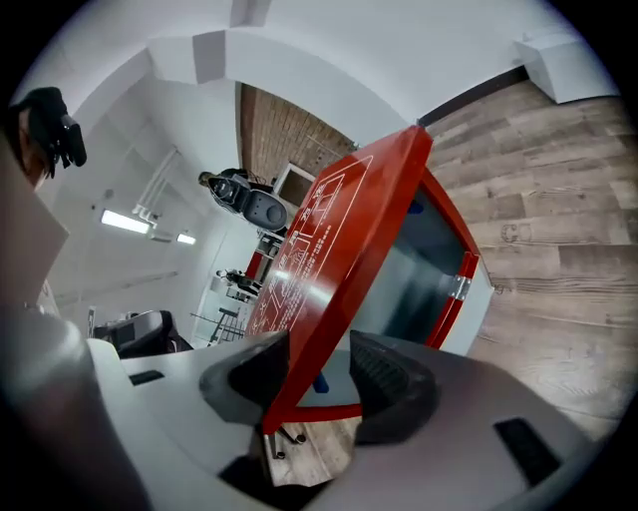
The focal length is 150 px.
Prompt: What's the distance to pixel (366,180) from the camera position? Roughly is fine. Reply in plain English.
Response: Relative to the camera, pixel (366,180) sits at a depth of 12 cm.

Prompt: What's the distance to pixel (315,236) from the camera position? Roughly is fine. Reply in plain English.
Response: Relative to the camera, pixel (315,236) sits at a depth of 17 cm.

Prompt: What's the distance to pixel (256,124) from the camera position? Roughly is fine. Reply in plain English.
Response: Relative to the camera, pixel (256,124) sits at a depth of 123 cm.

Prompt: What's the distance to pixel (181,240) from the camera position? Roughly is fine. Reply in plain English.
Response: Relative to the camera, pixel (181,240) sits at a depth of 341 cm.

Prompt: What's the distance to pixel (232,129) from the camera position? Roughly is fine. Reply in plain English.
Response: Relative to the camera, pixel (232,129) sits at a depth of 121 cm.

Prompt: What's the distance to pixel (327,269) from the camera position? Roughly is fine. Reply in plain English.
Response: Relative to the camera, pixel (327,269) sits at a depth of 12 cm.

